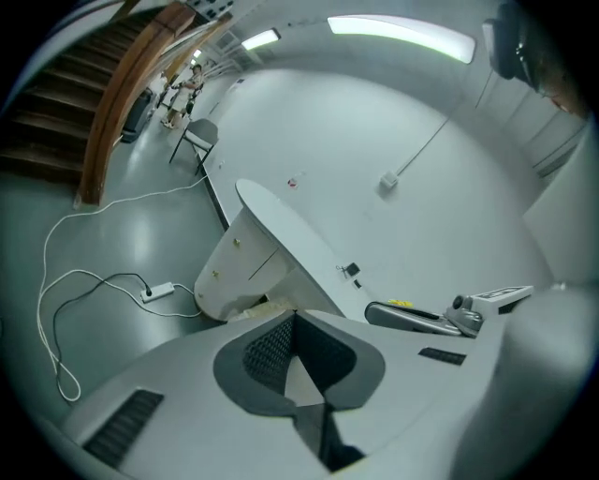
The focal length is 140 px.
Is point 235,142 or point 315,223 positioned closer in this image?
point 315,223

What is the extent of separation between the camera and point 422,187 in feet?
2.280

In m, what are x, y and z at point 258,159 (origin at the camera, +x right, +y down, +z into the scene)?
(-0.434, -0.854, 1.357)

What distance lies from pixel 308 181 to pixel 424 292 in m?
1.108

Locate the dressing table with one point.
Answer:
[281, 226]

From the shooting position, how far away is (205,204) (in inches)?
59.38

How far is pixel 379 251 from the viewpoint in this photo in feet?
2.648

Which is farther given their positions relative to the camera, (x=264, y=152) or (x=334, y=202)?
(x=264, y=152)

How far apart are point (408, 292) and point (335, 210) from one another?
0.706 meters

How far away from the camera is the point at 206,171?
6.226 ft

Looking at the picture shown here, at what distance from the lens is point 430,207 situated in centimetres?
67.4

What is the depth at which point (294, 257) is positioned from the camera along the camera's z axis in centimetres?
43.5

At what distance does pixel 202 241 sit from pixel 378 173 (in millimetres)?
1492

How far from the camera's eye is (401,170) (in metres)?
0.755

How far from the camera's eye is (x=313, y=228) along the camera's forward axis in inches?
40.08

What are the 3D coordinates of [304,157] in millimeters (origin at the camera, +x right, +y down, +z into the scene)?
(42, -697, 1101)

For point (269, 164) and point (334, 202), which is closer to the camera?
point (334, 202)

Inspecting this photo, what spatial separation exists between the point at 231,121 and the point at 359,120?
2.063 meters
